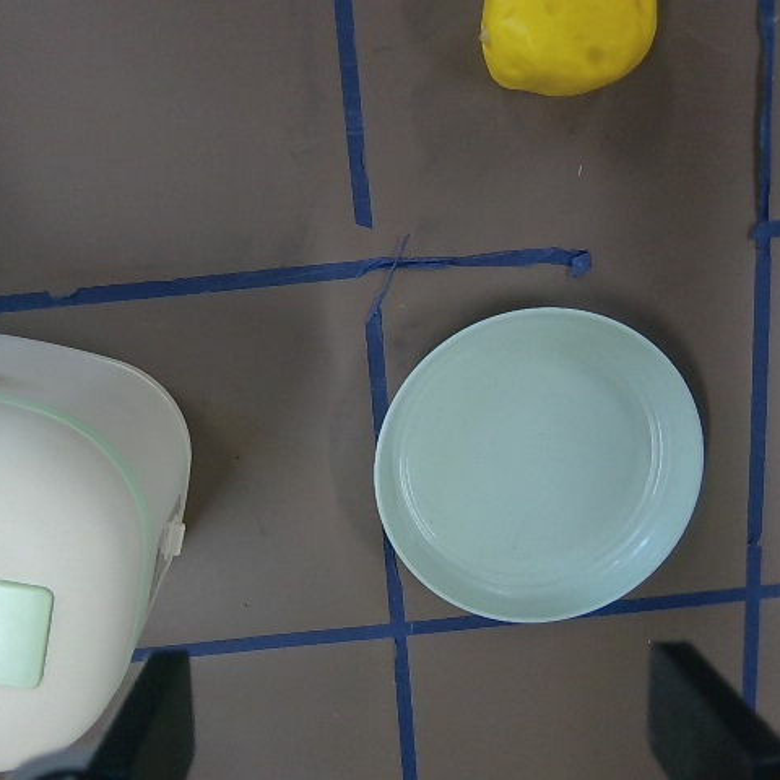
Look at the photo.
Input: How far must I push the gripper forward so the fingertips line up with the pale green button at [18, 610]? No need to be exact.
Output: 130 mm
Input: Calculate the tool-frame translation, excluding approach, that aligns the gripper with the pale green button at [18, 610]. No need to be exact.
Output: left 145 mm, down 39 mm
